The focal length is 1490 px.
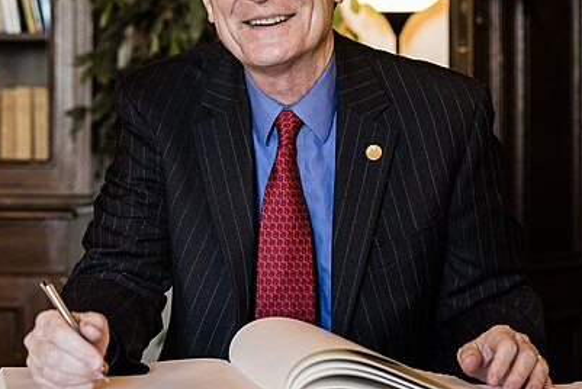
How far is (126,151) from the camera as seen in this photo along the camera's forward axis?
2.12 m

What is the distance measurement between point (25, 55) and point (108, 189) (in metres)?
2.02

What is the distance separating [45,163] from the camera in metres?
3.96

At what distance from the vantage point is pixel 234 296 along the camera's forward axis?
6.49ft

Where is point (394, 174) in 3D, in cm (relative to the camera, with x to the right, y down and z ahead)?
(14, -3, 203)

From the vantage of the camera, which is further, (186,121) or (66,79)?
(66,79)

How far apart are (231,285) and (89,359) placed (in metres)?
0.53

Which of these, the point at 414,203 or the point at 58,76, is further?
the point at 58,76

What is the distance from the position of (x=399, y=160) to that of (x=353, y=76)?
0.15 m

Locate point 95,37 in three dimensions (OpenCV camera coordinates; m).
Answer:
(-0.53, -0.42, 3.99)

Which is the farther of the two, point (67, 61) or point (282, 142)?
point (67, 61)

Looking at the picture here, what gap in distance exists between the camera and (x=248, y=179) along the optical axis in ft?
6.63

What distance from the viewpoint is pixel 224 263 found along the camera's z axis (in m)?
2.00

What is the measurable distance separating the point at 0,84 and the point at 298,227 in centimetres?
226

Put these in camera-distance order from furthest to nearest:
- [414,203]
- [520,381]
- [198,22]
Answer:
[198,22] → [414,203] → [520,381]

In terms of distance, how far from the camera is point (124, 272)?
2.05 meters

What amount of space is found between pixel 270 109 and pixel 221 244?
0.71ft

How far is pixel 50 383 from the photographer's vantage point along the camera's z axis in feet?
4.91

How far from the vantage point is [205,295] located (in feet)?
6.57

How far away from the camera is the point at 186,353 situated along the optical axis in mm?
2047

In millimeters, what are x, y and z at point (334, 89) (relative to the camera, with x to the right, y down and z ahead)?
(62, -149, 2110)

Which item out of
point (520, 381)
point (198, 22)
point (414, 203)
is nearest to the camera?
point (520, 381)

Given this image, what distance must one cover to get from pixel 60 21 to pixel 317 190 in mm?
2092
